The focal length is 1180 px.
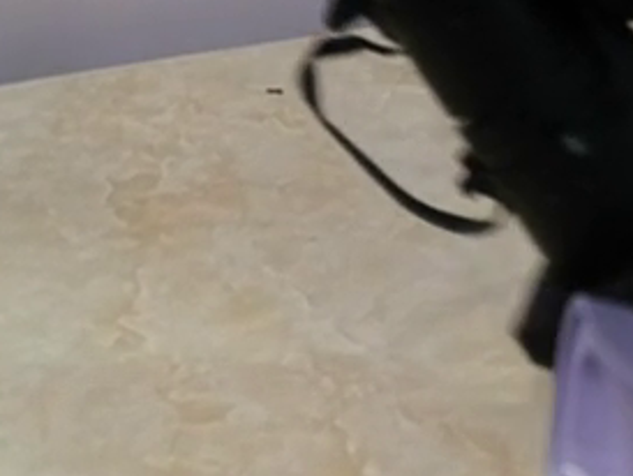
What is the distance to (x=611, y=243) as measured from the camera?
0.328 metres

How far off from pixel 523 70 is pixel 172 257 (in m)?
0.258

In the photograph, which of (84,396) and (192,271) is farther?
(192,271)

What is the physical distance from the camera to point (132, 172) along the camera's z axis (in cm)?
61.9

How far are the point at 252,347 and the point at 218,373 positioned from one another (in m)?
0.020

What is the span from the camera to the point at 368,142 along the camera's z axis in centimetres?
62.7

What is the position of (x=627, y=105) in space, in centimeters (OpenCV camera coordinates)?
(8.7, -3.7, 32.1)

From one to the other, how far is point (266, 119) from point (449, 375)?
267 mm

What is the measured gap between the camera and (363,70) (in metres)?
0.723

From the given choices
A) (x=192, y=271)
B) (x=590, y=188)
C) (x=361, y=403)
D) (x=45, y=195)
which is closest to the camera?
(x=590, y=188)

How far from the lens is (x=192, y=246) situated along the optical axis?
0.544 metres

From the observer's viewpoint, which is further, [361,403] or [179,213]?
[179,213]

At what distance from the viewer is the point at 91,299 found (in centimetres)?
51.1

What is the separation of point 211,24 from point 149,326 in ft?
1.255

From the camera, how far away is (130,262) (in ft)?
1.762

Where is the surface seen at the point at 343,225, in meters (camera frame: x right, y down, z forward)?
(0.012, -0.006, 0.551)

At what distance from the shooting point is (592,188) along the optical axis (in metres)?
0.323

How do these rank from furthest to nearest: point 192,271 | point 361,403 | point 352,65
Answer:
point 352,65, point 192,271, point 361,403

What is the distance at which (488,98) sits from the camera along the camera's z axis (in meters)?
0.322

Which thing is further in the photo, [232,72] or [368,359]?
[232,72]

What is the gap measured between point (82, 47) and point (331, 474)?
49.4 centimetres

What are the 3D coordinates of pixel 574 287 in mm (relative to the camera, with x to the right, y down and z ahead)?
(75, 15, 339)

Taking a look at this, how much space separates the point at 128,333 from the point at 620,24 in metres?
0.255
